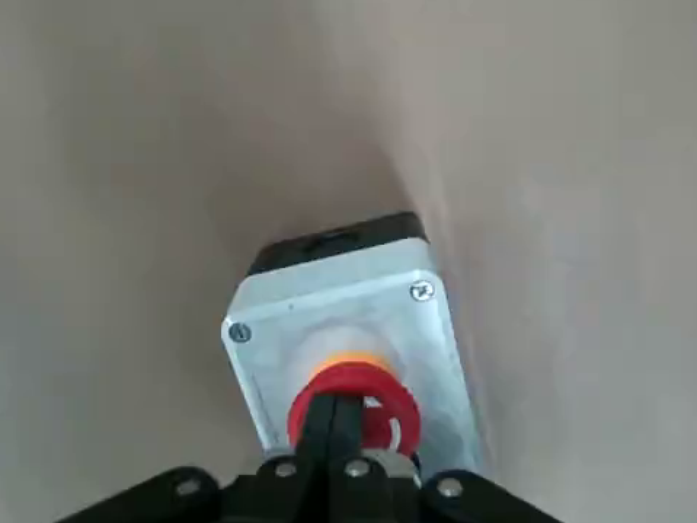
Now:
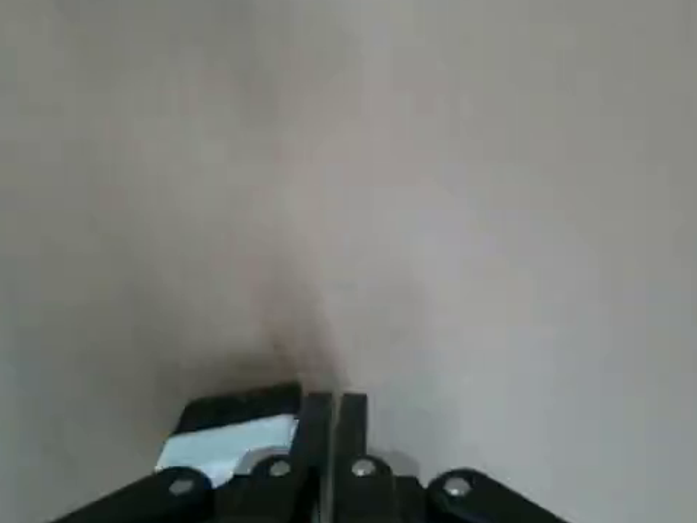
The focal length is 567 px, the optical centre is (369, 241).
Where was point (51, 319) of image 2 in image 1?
[65, 115]
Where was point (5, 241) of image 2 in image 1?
out of view
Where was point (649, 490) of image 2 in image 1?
out of view
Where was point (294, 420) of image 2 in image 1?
[426, 242]
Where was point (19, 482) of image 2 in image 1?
[39, 358]
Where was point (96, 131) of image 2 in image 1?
out of view
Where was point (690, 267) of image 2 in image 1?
out of view
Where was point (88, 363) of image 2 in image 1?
[119, 183]
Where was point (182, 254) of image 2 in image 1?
[249, 2]
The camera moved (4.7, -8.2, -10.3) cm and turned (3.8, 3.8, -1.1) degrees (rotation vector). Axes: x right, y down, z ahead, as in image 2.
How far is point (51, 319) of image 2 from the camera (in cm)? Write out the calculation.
In image 1: (65, 115)
Lens distortion: small
Corrected for the turn = (65, 115) rotated by (-3.8, -3.8, 1.1) degrees = (21, 144)
Shift in y = 144 - 319 = -175 px
Pixels from centre = 144 - 241 = -97 px
Depth = (focal length * move down - pixels from centre * move ahead) / shift = (567 * (-8.2) - (-97) * (-10.3)) / (-175) = (-4649.4 - 999.1) / (-175) = -5648.5 / (-175) = 32.3 cm
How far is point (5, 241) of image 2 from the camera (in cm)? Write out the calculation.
In image 1: out of view, so can't triangulate
Estimated depth ~ 30.5 cm
